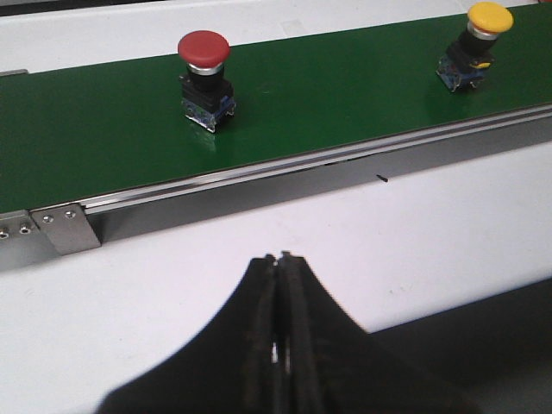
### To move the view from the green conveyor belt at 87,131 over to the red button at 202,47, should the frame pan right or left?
right

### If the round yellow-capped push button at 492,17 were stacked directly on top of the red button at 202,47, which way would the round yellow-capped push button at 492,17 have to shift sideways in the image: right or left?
left

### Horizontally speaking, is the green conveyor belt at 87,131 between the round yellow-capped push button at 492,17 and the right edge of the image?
no

